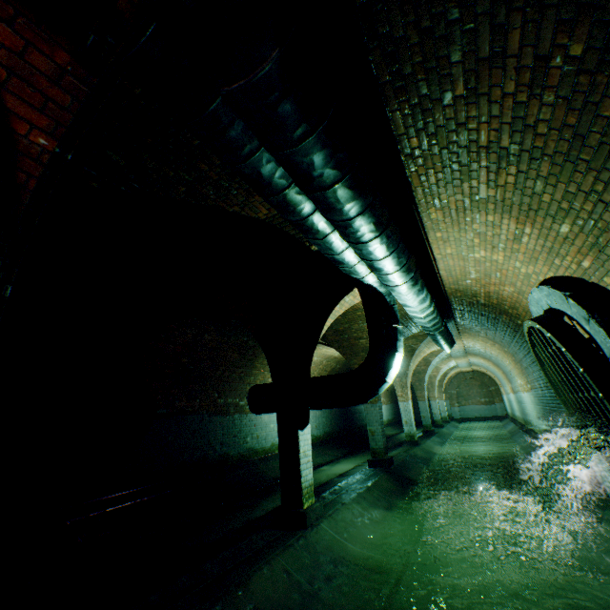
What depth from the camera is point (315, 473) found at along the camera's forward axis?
1152 centimetres

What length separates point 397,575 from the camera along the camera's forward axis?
3961 mm

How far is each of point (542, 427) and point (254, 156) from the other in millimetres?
13388

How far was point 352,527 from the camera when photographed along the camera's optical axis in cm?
517

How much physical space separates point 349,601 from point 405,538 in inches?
78.6

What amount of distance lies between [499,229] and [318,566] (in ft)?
17.0

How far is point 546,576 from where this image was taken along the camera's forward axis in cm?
368

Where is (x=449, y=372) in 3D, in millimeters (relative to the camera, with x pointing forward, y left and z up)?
(25797, -12213, -5683)

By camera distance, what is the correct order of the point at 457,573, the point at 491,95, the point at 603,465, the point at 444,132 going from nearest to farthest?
the point at 491,95 → the point at 444,132 → the point at 457,573 → the point at 603,465

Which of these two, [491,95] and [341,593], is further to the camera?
[341,593]

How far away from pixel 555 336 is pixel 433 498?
5.01 m

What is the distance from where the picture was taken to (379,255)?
3.62 m

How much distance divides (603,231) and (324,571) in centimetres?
502

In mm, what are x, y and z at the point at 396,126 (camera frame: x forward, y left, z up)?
(3072, -926, 1800)

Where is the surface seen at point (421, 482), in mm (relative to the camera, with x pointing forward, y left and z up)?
(8281, -3170, -4826)

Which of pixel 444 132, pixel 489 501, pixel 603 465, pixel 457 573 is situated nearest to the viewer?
pixel 444 132

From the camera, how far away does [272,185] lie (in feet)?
9.44

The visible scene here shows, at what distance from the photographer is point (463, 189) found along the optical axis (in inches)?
149

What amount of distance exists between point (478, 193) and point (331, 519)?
5.46 metres

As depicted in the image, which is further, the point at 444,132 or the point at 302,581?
the point at 302,581

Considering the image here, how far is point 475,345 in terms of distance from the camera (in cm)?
1510

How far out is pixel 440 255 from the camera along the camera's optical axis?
5844 millimetres

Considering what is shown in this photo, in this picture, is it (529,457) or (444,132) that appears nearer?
(444,132)
